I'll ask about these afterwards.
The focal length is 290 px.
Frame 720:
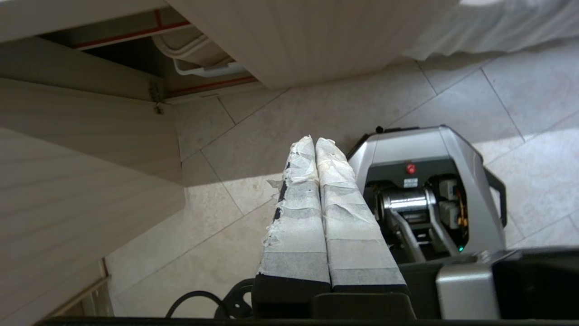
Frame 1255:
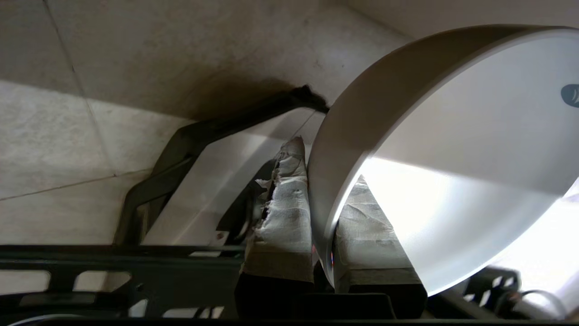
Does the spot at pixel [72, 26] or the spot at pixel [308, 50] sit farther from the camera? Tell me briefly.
Probably the spot at pixel [308, 50].

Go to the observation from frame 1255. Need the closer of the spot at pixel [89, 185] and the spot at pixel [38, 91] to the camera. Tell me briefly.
The nearer one is the spot at pixel [38, 91].

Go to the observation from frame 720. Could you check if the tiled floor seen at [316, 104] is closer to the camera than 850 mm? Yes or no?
No.

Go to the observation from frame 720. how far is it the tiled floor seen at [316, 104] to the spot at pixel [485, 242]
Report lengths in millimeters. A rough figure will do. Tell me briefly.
Somewhere around 741 mm.

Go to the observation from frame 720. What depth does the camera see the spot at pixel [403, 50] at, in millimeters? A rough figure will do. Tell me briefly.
797 mm from the camera.

